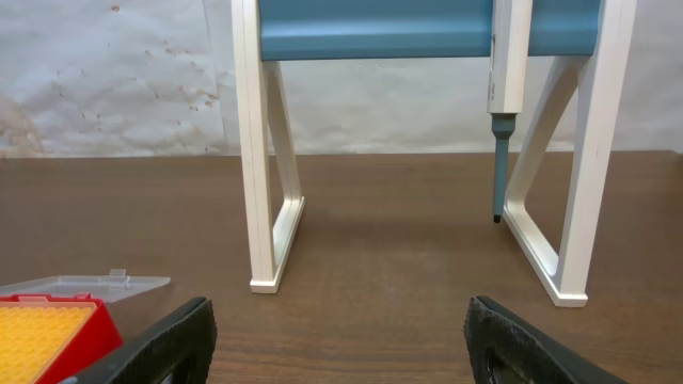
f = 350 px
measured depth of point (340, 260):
0.386 metres.
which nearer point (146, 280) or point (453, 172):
Point (146, 280).
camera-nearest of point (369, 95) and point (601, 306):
Point (601, 306).
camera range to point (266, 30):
0.281 metres.
